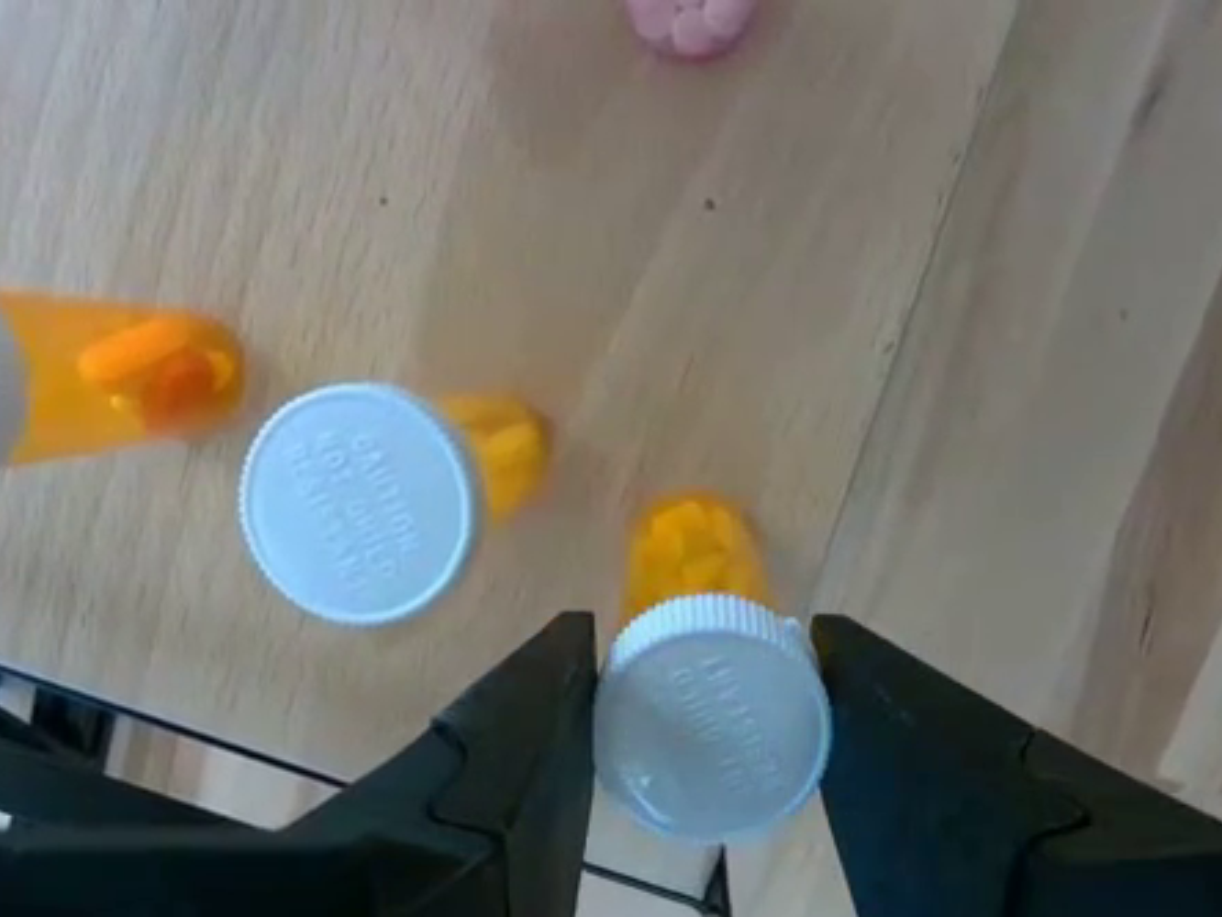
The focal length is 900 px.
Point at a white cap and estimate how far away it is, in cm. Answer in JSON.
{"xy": [714, 711], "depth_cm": 8.9}
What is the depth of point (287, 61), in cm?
14.7
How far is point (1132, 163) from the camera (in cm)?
27.6
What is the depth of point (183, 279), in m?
0.154
